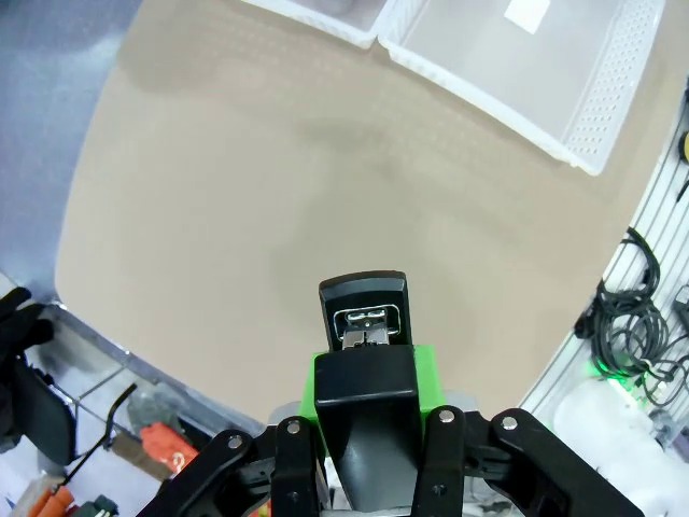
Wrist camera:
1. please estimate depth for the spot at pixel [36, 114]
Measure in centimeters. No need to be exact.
around 124 cm
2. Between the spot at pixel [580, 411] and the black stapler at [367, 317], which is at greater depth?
the spot at pixel [580, 411]
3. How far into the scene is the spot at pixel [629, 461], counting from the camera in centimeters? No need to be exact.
around 38 cm
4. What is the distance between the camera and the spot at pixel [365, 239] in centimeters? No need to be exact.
around 38 cm
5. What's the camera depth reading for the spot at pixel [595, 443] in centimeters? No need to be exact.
around 45 cm
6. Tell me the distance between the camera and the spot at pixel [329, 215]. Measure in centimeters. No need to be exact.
around 38 cm
